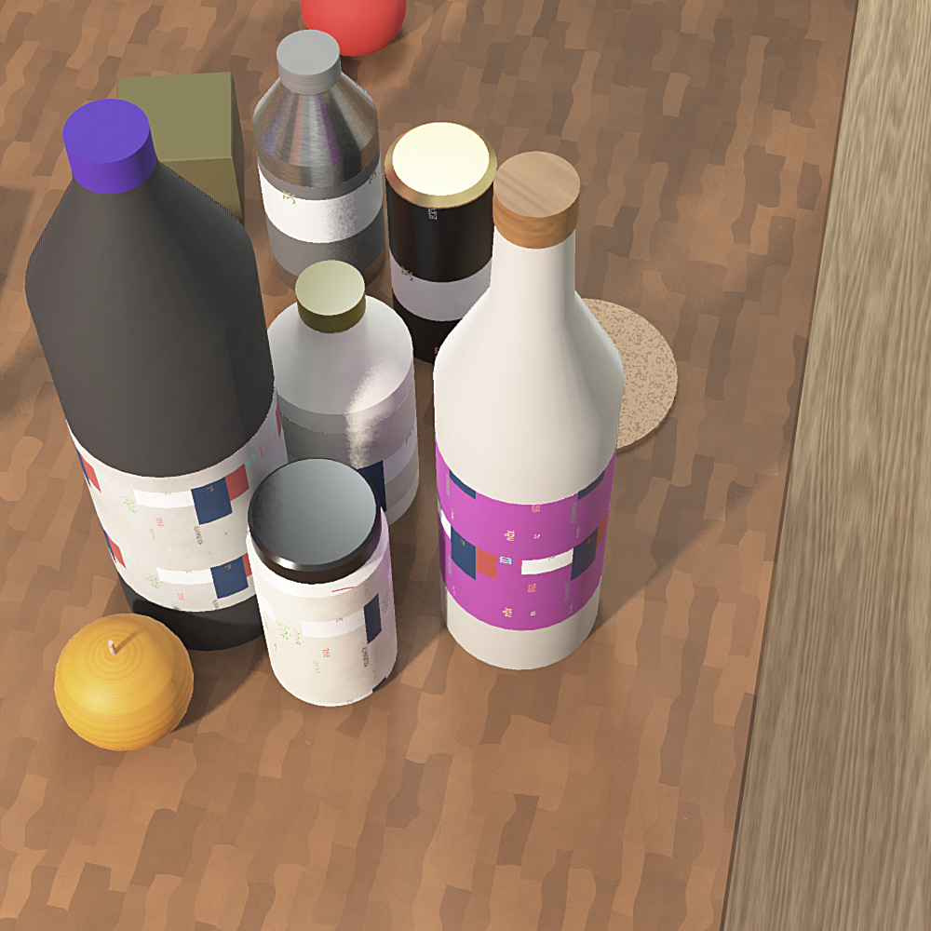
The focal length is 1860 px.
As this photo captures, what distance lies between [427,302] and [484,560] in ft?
0.579

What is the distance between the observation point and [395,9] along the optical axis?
1.057 m

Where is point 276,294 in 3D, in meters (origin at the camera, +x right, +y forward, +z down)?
(-0.102, 0.995, -0.092)

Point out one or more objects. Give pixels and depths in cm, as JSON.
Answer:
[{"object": "bottle", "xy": [348, 382], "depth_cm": 81.8}]

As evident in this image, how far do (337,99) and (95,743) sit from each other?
32.5 centimetres

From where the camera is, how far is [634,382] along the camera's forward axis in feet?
3.145

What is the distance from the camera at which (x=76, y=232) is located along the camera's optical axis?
66.5 cm

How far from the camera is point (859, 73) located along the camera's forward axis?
233.0cm

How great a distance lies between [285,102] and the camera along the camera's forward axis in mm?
895

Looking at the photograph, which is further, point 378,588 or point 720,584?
point 720,584

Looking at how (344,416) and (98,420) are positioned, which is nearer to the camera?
(98,420)

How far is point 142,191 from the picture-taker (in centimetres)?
65.3

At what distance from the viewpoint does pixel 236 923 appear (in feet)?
2.657

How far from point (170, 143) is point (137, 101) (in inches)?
1.45

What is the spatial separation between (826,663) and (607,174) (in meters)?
0.968

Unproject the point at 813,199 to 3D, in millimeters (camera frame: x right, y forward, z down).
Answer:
(193, 1029, -147)

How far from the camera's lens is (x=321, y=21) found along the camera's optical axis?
1.054 m
